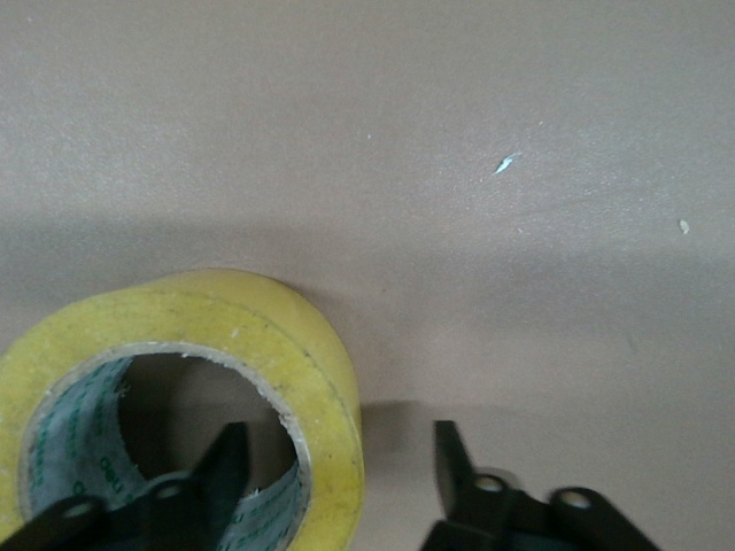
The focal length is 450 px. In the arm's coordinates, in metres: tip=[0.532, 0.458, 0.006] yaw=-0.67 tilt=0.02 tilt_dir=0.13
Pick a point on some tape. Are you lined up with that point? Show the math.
Tape: pixel (233, 318)
Where the gripper would land: (341, 439)
Gap right in the picture: about -0.023 m
Gap up in the picture: about 0.055 m
Picture right, in the arm's axes = (cos(yaw), sin(yaw)) = (cos(-0.67), sin(-0.67)) = (0.784, -0.621)
Picture up, in the arm's axes = (-sin(yaw), cos(yaw)) = (0.621, 0.784)
Move = gap right * picture right + gap up * picture up = -0.023 * (0.784, -0.621) + 0.055 * (0.621, 0.784) = (0.016, 0.057) m
Target = tip + move = (0.532, 0.458) + (0.016, 0.057) = (0.548, 0.515) m
Length of the move = sqrt(0.016^2 + 0.057^2) = 0.059 m
Lined up (within 0.02 m)? 0.059 >= 0.02, so no
